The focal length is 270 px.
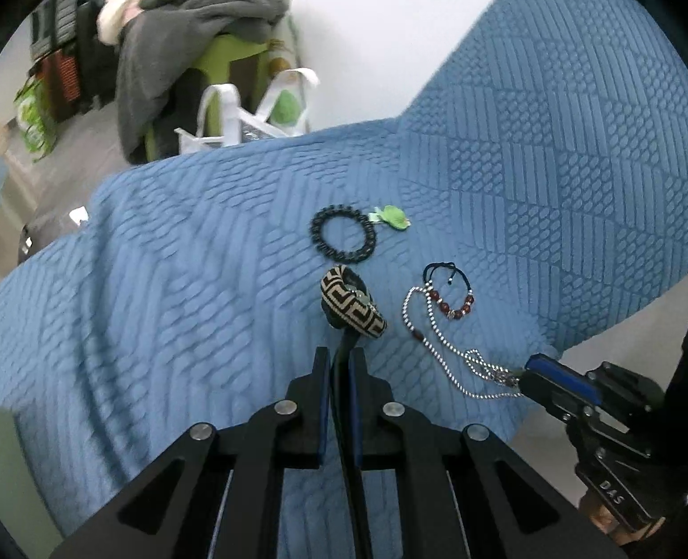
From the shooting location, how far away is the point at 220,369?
132 mm

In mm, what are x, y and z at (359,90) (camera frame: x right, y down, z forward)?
(33, -378, 455)

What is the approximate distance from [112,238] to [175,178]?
0.070m

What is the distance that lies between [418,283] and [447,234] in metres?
0.077

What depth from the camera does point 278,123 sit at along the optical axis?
0.579m

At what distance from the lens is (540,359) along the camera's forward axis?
12.8cm

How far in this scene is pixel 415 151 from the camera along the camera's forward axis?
10.99 inches

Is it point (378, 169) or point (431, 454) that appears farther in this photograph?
point (378, 169)

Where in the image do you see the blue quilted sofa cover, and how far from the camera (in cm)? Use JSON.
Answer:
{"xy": [198, 277], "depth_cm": 15.2}

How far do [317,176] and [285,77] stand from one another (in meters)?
0.298

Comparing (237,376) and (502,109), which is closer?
(237,376)

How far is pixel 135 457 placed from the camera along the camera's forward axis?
8.8 centimetres

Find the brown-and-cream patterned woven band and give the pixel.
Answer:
(351, 309)

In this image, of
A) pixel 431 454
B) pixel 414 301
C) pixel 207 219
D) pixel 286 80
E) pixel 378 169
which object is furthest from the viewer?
pixel 286 80

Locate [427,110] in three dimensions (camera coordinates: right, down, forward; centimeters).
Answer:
(9.6, -19.4, 26.2)

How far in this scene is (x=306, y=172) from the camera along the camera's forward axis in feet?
0.743

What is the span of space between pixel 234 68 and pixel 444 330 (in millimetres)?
593

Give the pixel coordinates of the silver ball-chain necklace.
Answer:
[435, 343]

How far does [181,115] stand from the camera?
529 mm

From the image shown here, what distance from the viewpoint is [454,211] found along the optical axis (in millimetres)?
270
